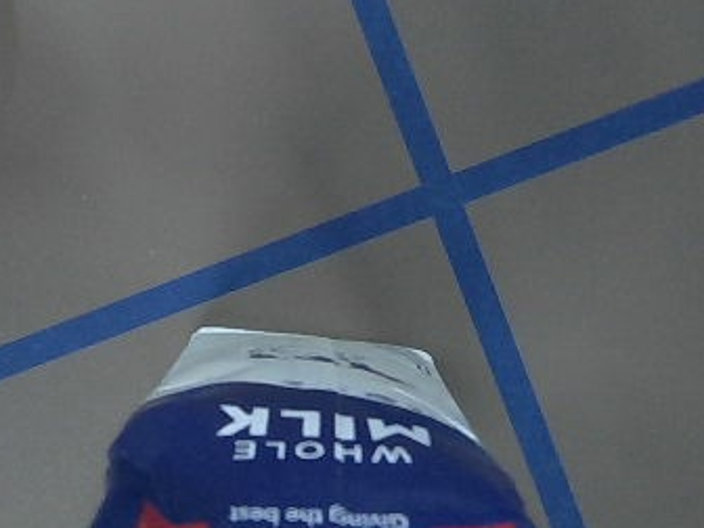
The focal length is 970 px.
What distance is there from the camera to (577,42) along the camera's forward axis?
299mm

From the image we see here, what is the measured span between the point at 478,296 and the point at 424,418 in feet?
0.403

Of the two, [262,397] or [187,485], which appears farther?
[262,397]

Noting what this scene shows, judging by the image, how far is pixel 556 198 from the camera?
0.989 feet

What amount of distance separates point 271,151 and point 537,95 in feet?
0.271

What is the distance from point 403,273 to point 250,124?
0.065m

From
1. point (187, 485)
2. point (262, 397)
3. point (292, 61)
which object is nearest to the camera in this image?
point (187, 485)

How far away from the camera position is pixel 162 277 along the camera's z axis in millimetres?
297

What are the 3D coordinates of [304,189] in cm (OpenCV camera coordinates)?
(-1.4, -2.3, 29.8)

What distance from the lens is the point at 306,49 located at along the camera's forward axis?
11.61 inches

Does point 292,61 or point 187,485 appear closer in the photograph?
point 187,485

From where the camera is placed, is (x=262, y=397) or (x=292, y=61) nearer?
(x=262, y=397)

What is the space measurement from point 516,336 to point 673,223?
59mm

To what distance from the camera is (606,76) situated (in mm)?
300

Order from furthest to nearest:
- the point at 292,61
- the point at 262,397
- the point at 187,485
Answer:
the point at 292,61 > the point at 262,397 > the point at 187,485

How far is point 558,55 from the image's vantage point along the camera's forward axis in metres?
0.299

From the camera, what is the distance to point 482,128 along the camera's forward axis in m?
0.299

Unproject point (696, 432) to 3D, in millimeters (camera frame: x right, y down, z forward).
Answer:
(105, 51, 308)

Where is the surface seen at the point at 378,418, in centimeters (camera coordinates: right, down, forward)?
(0.5, 2.8, 17.6)

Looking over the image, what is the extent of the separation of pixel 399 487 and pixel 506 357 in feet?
0.509

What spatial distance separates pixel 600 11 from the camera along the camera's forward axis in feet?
0.980

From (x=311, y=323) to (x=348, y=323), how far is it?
1.2 cm

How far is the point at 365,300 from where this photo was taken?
301 millimetres
